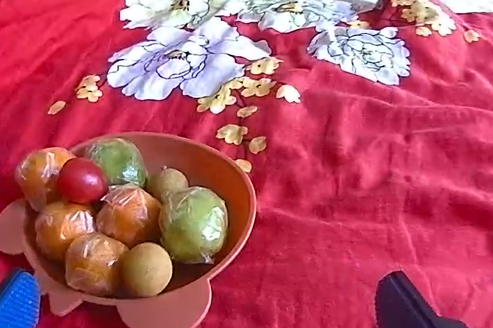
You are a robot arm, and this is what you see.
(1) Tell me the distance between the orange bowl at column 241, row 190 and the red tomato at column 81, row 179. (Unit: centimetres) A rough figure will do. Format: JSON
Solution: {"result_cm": 10}
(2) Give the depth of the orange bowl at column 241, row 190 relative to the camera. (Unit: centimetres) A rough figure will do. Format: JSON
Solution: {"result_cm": 26}
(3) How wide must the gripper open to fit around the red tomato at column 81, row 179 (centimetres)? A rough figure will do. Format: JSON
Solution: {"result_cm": 3}
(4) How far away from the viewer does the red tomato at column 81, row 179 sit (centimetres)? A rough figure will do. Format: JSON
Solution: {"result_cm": 25}
